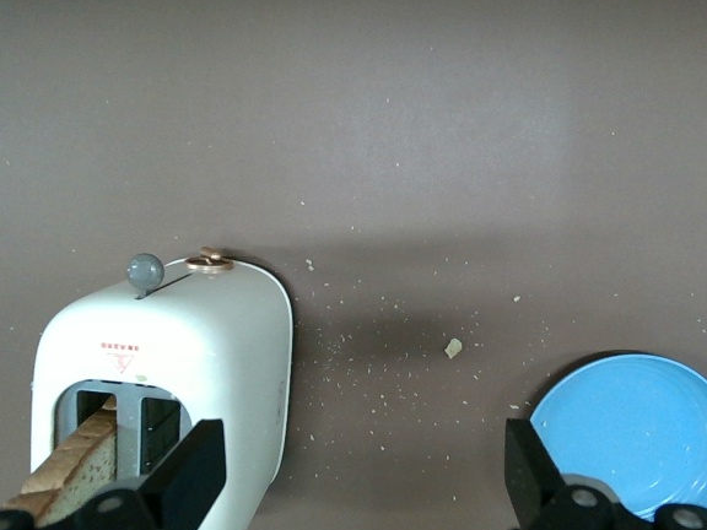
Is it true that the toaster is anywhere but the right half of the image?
yes
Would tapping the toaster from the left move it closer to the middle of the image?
yes
